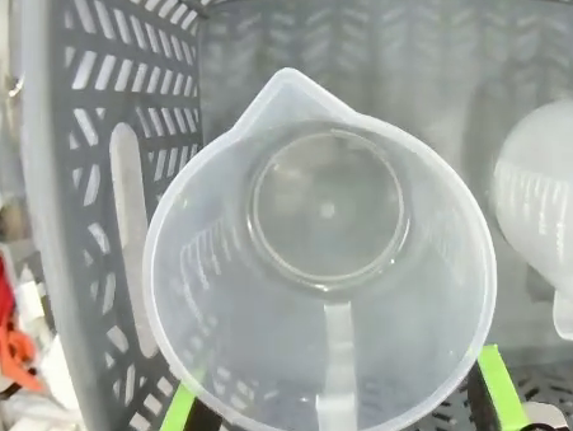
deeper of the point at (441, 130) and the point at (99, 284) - The point at (441, 130).
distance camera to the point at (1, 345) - 1064 mm.
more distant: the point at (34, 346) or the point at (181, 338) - The point at (34, 346).
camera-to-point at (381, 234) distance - 223 mm.
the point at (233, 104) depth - 218 mm.
